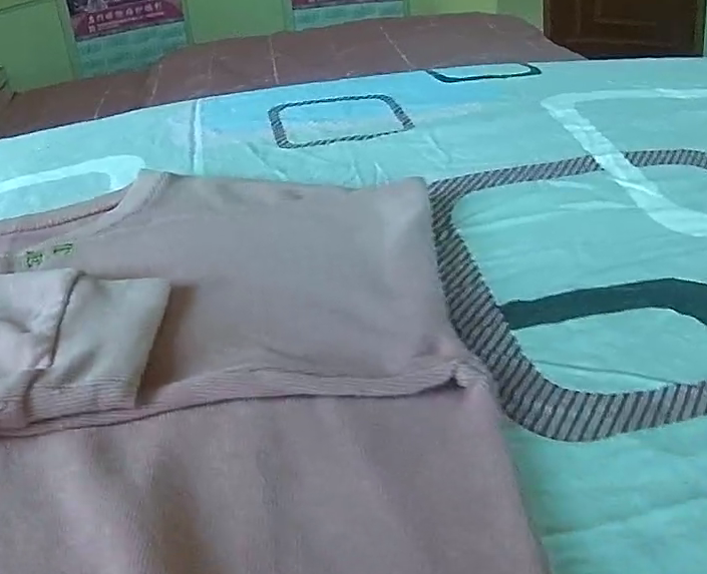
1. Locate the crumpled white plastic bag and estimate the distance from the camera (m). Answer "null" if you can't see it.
null
